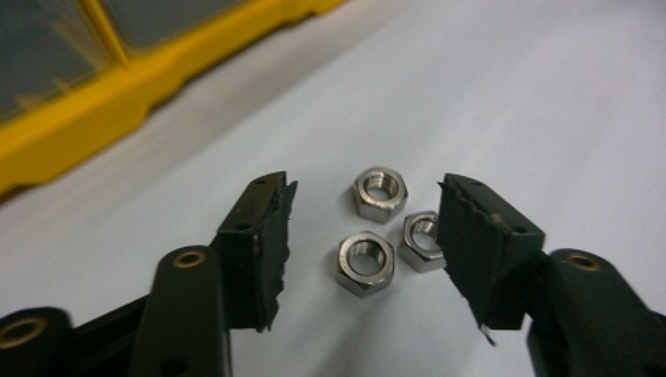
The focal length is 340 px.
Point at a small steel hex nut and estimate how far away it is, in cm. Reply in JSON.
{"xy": [363, 283], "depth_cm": 12.4}
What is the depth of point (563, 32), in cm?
23.8
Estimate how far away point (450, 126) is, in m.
0.183
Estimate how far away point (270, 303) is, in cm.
8.0
